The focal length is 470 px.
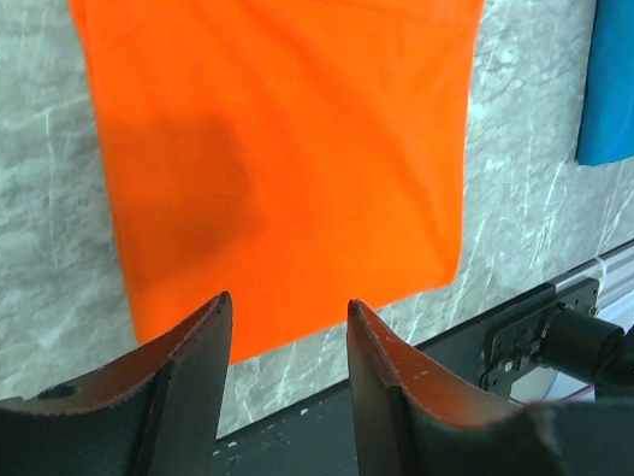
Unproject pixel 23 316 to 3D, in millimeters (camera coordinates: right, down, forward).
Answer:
(-124, 33, 194)

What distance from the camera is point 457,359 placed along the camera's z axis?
403mm

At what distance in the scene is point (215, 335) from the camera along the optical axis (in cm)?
12.1

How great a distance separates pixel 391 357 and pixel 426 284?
23.7cm

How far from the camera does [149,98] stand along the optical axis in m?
0.198

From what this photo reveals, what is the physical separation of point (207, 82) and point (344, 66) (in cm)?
7.5

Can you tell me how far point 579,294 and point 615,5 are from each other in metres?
0.277

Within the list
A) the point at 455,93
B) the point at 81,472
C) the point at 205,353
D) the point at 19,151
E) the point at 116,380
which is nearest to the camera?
the point at 81,472

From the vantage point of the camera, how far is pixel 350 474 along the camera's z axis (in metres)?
0.348

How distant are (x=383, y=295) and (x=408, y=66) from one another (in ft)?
0.452

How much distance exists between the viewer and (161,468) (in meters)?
0.079

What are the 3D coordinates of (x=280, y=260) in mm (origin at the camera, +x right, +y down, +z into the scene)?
(-19, 12, 249)

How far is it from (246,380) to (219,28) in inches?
7.36

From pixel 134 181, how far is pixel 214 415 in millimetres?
117

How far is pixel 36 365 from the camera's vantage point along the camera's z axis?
0.201 metres

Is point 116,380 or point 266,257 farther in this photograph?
point 266,257

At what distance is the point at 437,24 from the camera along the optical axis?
277 millimetres

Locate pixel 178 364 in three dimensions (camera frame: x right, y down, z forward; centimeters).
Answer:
(-2.7, 2.4, 8.9)

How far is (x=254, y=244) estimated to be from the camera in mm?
239

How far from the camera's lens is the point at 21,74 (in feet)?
0.573

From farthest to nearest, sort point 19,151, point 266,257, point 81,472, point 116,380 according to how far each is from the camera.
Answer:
point 266,257 > point 19,151 > point 116,380 > point 81,472

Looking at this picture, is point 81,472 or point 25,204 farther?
point 25,204

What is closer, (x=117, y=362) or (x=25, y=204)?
(x=117, y=362)
